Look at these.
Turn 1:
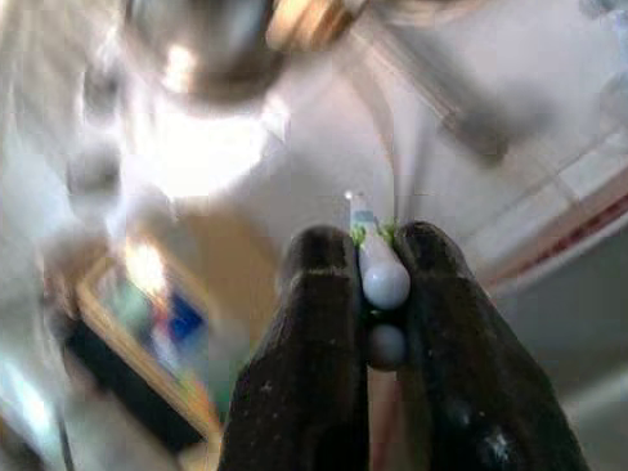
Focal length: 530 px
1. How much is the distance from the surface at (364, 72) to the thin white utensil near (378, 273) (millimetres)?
About 512 millimetres, straight-line.
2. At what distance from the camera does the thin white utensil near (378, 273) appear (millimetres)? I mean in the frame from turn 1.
Close to 82 millimetres.
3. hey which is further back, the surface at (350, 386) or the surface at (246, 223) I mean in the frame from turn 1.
The surface at (246, 223), it's more distant.
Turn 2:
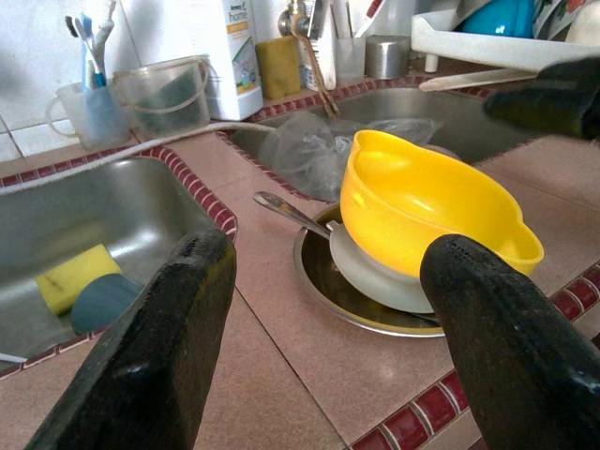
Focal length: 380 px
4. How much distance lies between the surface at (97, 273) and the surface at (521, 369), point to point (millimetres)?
My estimate is 543 millimetres.
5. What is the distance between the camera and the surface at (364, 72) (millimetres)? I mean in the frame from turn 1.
About 557 millimetres from the camera.
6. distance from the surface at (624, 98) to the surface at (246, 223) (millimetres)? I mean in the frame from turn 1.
They're about 414 millimetres apart.
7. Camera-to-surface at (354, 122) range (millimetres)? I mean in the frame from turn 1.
The camera is 582 millimetres from the surface at (354, 122).
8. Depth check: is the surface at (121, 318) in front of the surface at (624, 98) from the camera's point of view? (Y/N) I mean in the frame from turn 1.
N
